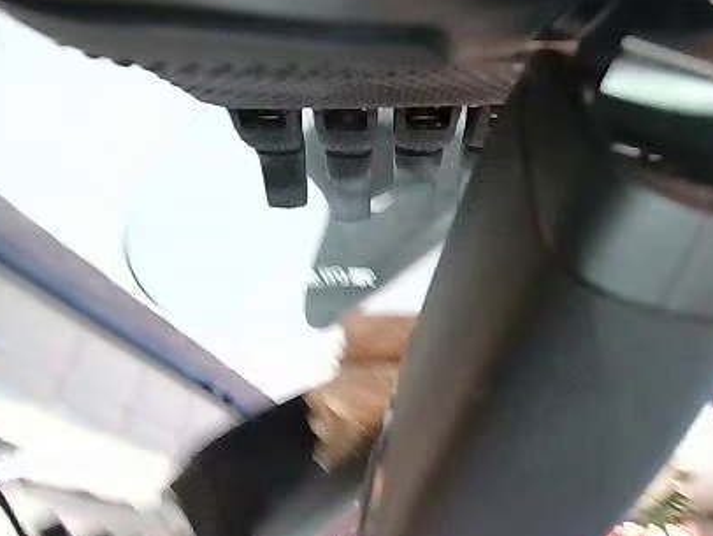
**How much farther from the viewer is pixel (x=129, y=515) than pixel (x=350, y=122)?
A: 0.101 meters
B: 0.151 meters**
B: 0.151 meters

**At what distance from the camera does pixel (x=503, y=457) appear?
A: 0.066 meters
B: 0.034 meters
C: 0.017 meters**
A: 0.066 meters

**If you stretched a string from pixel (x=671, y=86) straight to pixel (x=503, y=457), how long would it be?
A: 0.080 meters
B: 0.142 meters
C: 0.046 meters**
C: 0.046 meters

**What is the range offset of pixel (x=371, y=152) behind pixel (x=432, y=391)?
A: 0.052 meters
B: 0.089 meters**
B: 0.089 meters

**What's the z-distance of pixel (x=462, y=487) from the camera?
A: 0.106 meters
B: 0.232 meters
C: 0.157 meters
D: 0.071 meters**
D: 0.071 meters

